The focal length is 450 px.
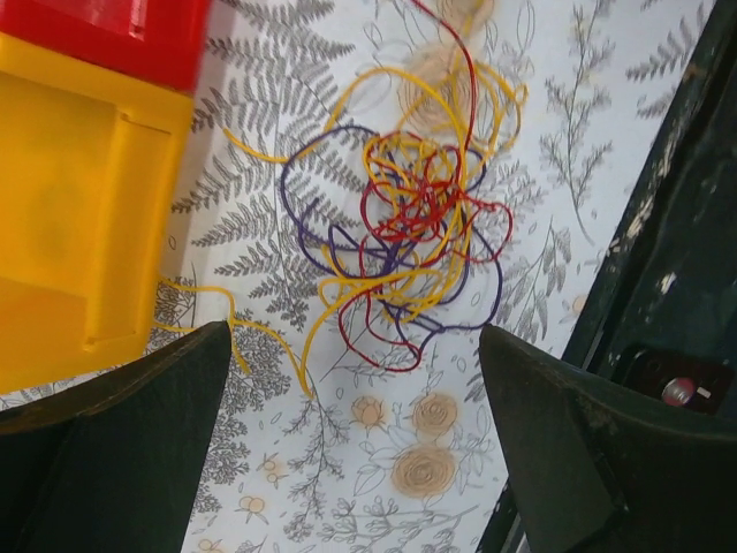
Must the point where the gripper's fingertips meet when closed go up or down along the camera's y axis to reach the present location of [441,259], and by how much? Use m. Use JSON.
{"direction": "up", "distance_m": 0.029}

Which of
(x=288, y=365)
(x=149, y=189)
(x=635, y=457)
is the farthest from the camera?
(x=288, y=365)

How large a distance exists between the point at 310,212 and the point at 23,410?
0.161m

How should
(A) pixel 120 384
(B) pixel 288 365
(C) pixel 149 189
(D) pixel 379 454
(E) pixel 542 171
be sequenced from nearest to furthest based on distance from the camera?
1. (A) pixel 120 384
2. (C) pixel 149 189
3. (E) pixel 542 171
4. (B) pixel 288 365
5. (D) pixel 379 454

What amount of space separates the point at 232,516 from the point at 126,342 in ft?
0.467

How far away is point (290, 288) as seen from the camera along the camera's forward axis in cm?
23.4

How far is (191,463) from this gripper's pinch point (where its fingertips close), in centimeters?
6.1

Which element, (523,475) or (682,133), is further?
(682,133)

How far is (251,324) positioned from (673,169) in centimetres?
24.1

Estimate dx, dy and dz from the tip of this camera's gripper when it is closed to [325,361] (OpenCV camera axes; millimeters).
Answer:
(-17, 26, 99)

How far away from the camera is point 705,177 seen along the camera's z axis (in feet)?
0.784

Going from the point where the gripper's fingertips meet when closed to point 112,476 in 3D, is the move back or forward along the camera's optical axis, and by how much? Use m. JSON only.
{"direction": "back", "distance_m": 0.071}

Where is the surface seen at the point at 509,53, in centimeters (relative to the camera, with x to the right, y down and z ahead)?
(7.0, -10.6, 20.9)

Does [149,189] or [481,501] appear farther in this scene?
[481,501]

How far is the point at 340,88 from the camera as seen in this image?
0.682 ft

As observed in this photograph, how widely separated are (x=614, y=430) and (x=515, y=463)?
1.94 inches

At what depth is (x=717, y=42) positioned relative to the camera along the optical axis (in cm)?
22.2

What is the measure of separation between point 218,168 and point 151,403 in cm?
14.7

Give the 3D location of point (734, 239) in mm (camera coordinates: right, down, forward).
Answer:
(209, -23, 248)

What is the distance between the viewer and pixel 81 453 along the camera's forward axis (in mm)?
70

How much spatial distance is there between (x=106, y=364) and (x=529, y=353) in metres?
0.174

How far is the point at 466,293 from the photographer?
9.56 inches

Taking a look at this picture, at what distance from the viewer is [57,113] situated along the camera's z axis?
0.653 ft

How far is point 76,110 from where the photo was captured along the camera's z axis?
0.199m

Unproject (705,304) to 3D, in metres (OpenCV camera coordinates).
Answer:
(0.201, 0.014, 0.259)

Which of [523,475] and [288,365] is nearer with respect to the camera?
[523,475]

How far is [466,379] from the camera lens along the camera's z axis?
25.8cm
